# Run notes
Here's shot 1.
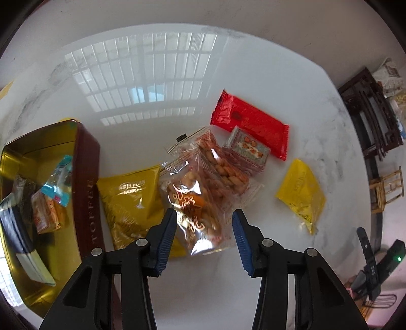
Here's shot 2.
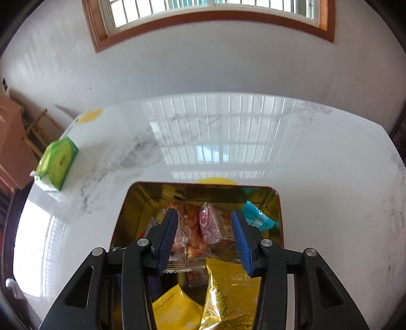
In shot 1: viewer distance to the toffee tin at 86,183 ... 11.1 centimeters
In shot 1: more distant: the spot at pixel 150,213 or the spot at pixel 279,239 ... the spot at pixel 279,239
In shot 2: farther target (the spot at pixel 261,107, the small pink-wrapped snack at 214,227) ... the spot at pixel 261,107
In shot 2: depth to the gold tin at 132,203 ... 17.7 centimeters
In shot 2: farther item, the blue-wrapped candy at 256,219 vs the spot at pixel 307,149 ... the spot at pixel 307,149
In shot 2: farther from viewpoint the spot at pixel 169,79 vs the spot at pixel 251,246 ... the spot at pixel 169,79
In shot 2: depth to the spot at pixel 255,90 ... 85.9 centimeters
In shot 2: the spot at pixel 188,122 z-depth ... 32.0 centimeters
